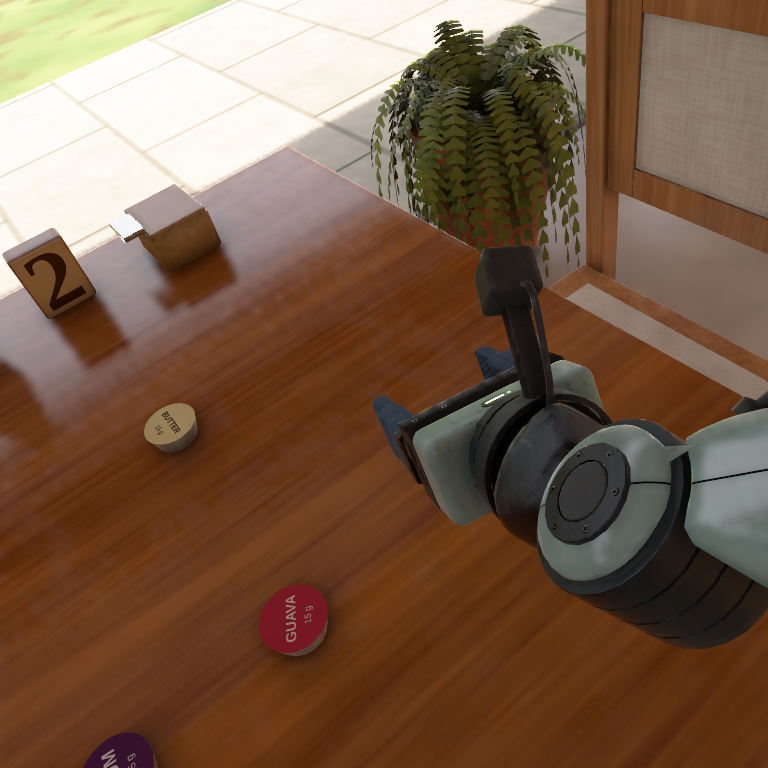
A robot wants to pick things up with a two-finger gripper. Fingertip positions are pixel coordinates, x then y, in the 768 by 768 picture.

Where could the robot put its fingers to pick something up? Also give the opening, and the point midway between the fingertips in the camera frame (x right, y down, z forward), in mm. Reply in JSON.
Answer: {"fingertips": [[255, 660], [341, 594]], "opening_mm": 67, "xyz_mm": [-55, 156, 447]}

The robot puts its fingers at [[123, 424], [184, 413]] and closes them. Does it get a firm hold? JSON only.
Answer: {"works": false, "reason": "finger_hits_object"}

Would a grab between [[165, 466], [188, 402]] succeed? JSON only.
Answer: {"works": true}

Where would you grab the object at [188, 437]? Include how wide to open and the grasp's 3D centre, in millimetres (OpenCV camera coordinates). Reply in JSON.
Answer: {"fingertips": [[141, 454], [209, 412]], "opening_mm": 66, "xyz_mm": [-178, 42, 593]}

